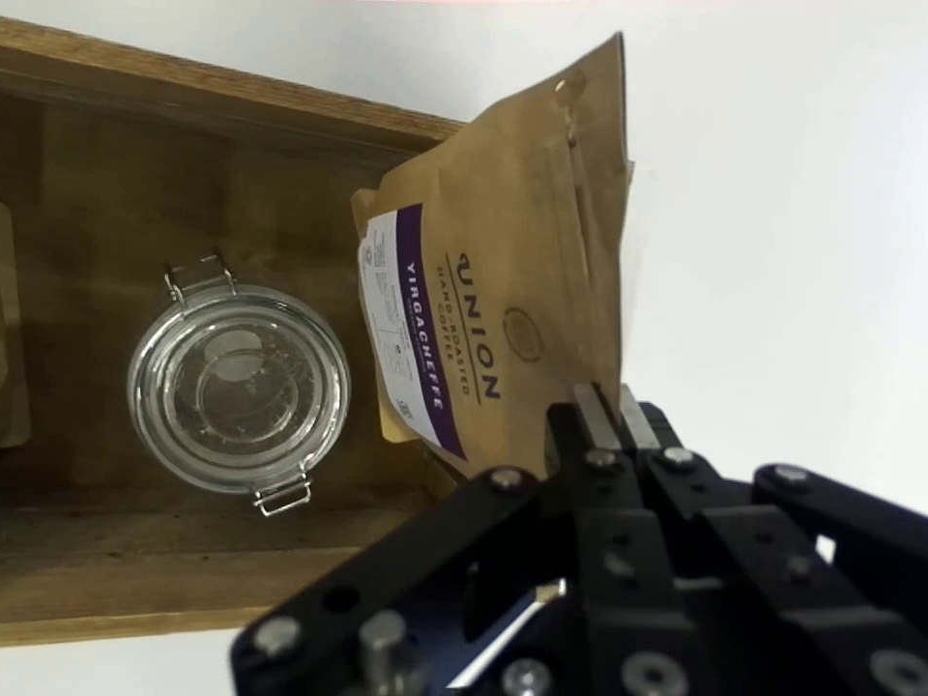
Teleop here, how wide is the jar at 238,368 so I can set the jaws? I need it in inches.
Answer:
about 3.7 inches
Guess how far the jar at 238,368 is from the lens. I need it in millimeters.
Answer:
about 291 millimeters
